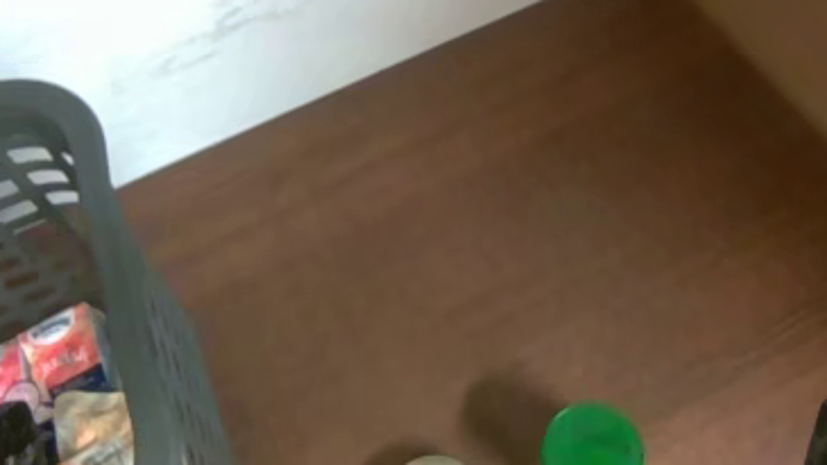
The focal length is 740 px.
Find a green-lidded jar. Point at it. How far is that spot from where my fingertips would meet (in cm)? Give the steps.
Where the fingertips would meet: at (429, 440), depth ~ 9.5 cm
Green-lidded jar: at (590, 463), depth ~ 47.5 cm
Ahead = object depth - fingertip depth = 47.5 - 9.5 = 38.0 cm
Right of the fingertips ~ 10.4 cm
Down from the fingertips ~ 15.6 cm
Distance = sqrt(ahead**2 + right**2 + down**2) = sqrt(38.0**2 + 10.4**2 + 15.6**2) = 42.4 cm
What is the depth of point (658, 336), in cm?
59.6
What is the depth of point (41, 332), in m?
0.552
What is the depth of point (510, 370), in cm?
59.2
